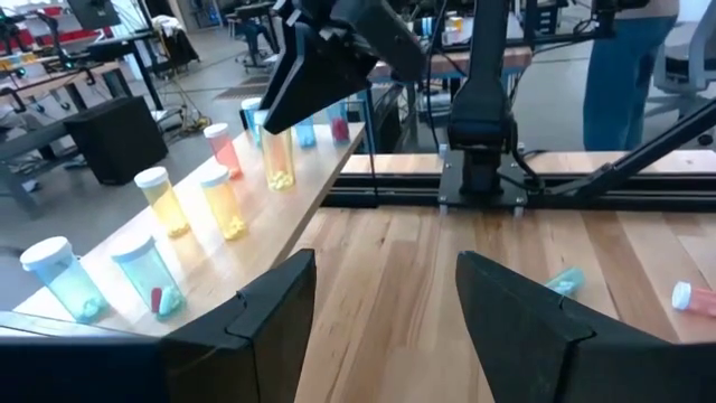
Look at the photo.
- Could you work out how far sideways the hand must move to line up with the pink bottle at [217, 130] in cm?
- 16.8 cm left
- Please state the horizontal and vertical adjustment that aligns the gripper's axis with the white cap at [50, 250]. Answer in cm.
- 21.0 cm left and 5.1 cm down
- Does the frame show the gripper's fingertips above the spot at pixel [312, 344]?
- yes
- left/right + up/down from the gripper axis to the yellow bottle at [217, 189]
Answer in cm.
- 12.6 cm left and 3.3 cm down
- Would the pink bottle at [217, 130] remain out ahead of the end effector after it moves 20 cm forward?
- yes
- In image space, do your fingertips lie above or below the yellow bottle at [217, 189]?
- below
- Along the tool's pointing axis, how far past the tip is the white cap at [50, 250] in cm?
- about 11.0 cm
